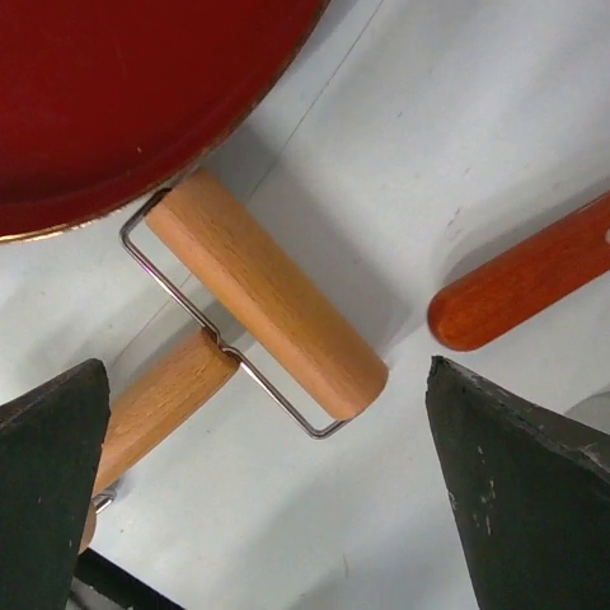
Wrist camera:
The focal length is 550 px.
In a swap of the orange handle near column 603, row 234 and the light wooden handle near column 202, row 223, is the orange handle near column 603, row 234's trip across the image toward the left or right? Left.
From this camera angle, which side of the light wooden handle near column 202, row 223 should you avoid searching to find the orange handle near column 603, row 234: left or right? Left.
